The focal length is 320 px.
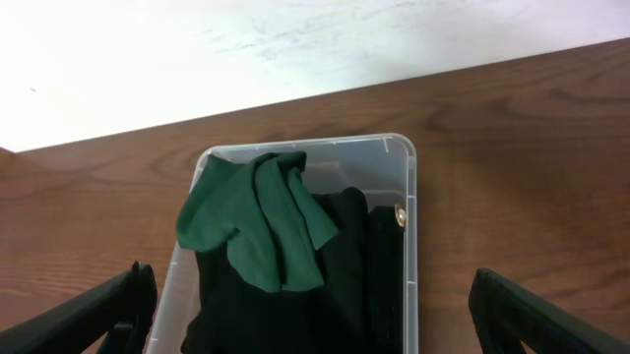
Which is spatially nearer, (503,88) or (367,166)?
(367,166)

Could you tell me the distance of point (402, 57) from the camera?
0.484 m

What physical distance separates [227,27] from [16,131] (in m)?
0.655

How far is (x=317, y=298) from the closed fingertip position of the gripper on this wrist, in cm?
23.4

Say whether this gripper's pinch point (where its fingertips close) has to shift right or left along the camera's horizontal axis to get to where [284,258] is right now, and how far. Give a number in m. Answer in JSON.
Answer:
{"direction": "left", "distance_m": 0.026}

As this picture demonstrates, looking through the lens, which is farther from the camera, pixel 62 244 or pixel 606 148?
pixel 62 244

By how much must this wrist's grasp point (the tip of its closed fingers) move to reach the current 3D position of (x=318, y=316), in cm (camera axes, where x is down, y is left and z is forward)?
(10.0, -0.6, 21.1)

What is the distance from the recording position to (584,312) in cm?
33.4

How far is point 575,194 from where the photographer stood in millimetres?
380

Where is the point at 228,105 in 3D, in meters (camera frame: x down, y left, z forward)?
(-0.134, 0.160, 0.614)

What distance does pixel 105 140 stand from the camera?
2.412ft

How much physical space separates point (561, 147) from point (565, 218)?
96 millimetres

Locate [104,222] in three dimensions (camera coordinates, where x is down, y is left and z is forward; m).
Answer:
(0.093, 0.411, 0.627)

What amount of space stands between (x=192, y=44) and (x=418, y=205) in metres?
0.407

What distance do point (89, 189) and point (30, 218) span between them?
0.556 feet

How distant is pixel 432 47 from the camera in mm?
464

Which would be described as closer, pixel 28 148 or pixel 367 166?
pixel 367 166

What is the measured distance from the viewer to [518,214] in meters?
0.392

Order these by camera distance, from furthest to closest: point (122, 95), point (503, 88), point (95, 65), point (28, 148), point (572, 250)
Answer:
point (28, 148) → point (122, 95) → point (95, 65) → point (503, 88) → point (572, 250)

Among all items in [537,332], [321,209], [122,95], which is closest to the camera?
[537,332]

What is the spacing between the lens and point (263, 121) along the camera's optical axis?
1.946 feet

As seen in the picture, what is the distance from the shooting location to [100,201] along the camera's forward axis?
0.657 m

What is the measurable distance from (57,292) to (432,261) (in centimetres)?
67.1

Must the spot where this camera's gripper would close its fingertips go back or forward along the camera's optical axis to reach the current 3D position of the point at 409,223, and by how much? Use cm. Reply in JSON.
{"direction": "forward", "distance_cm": 21.1}

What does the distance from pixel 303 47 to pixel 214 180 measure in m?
0.239

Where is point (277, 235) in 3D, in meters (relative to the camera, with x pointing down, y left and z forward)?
(0.058, 0.034, 0.311)

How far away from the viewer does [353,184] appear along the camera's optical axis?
1.467 ft
